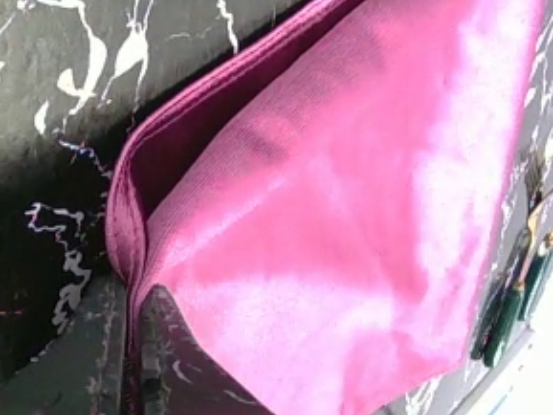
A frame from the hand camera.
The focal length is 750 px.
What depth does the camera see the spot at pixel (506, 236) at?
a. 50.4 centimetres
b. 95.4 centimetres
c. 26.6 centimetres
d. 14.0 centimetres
a.
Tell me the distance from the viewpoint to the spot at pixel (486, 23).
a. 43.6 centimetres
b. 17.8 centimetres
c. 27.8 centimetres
c.
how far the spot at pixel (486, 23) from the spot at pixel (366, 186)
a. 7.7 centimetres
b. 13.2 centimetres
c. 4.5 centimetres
a.
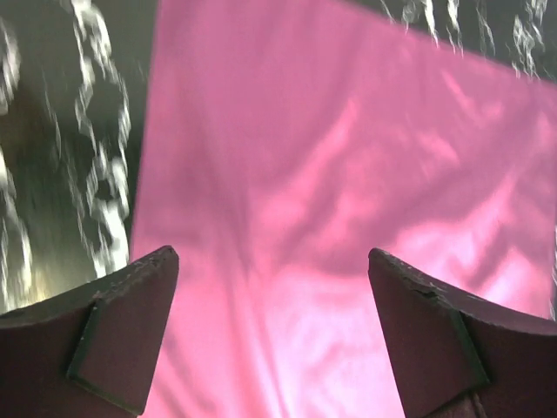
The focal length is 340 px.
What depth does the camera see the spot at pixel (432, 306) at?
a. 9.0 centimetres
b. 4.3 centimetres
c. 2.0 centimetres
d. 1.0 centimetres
a.
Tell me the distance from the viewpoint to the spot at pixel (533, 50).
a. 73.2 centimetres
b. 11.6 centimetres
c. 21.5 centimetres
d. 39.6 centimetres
d.
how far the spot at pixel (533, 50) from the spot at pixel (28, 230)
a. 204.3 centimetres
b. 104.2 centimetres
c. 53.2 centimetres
c.
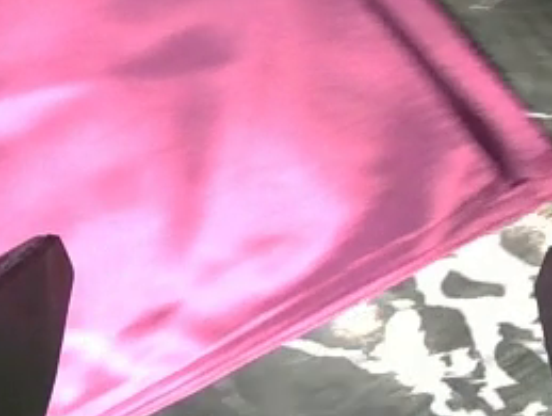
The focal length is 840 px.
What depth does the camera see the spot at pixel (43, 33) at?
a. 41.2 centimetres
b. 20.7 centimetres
b.
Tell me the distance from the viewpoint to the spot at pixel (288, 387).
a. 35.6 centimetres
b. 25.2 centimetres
b.
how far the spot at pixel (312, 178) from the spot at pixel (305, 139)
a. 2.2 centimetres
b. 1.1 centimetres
b.
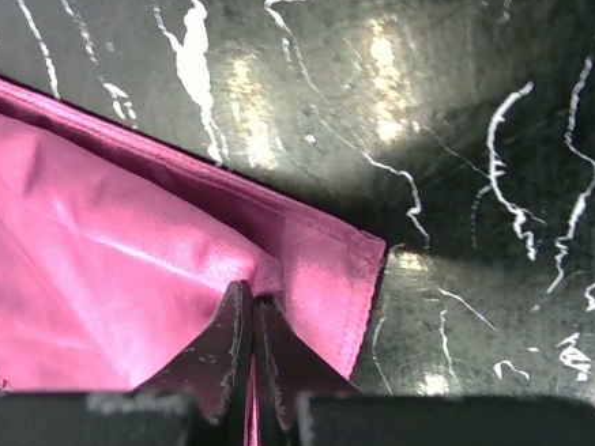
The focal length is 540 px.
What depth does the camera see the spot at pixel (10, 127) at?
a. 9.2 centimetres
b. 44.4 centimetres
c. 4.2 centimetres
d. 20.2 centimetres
d.
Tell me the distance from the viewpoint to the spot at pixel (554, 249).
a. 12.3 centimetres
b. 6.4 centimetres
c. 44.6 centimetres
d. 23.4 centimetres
a.
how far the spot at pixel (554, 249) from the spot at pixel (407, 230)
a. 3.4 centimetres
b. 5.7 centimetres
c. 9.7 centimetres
a.
